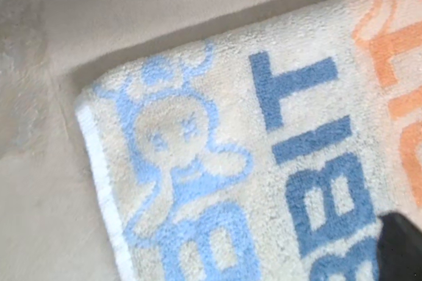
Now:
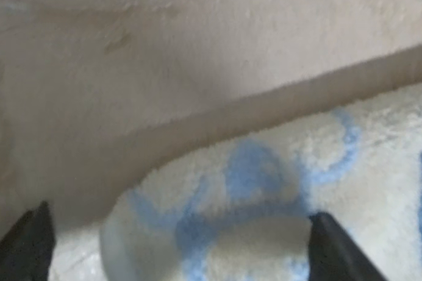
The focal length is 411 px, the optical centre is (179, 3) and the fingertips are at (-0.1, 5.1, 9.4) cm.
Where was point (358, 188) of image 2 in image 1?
[215, 77]
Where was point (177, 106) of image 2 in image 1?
[135, 28]
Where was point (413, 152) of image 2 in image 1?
[244, 55]
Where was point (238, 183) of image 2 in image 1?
[148, 76]
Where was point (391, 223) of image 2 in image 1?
[240, 100]
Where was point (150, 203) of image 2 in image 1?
[101, 87]
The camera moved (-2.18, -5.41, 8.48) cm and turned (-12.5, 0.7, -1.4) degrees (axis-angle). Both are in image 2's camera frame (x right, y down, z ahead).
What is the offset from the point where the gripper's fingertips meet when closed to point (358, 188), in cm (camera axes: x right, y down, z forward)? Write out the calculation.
In image 1: (215, 77)
Lens distortion: small
Without the rotation = (215, 77) rotated by (12.5, -0.7, 1.4) degrees = (209, -13)
Disparity in y = -13 − 188 = -201 px
Pixels from centre = -13 − 3 = -16 px
Depth = (focal length × move down − pixels from centre × move ahead) / disparity = (411 × (-5.41) − (-16) × 8.48) / (-201) = (-2223.51 − (-135.68)) / (-201) = -2087.83 / (-201) = 10.4 cm
Right of the camera ≈ 4.5 cm
Down from the camera ≈ 4.4 cm
From the fingertips = (right, down, depth) − fingertips = (4.5, 4.4, 10.4) − (-0.1, 5.1, 9.4) = (4.6, -0.7, 1.0) cm
Would closing now pinch that exact spot? maybe
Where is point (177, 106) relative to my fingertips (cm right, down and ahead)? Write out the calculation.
In image 1: (135, 28)
Lens distortion: small
Without the rotation = (135, 28) rotated by (12.5, -0.7, 1.4) degrees = (130, -63)
Disparity in y = -63 − 106 = -169 px
Pixels from centre = -63 − 3 = -66 px
Depth = (focal length × move down − pixels from centre × move ahead) / disparity = (411 × (-5.41) − (-66) × 8.48) / (-169) = (-2223.51 − (-559.68)) / (-169) = -1663.83 / (-169) = 9.8 cm
Right of the camera ≈ 0.0 cm
Down from the camera ≈ 2.3 cm
From the fingertips = (right, down, depth) − fingertips = (0.0, 2.3, 9.8) − (-0.1, 5.1, 9.4) = (0.1, -2.8, 0.4) cm
Would closing now pinch that exact spot? no
